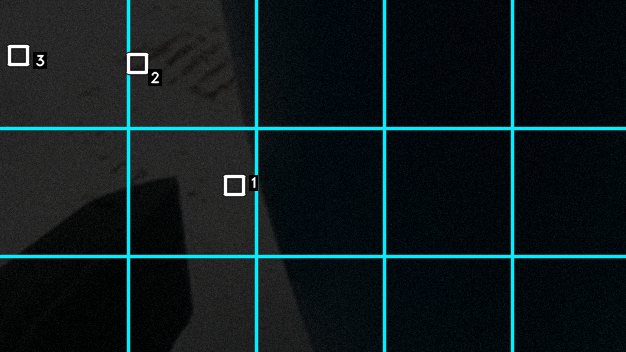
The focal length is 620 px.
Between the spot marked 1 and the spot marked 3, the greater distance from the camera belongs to the spot marked 3.
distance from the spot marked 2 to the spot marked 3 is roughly 63 mm
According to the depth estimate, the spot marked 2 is 261 mm from the camera.
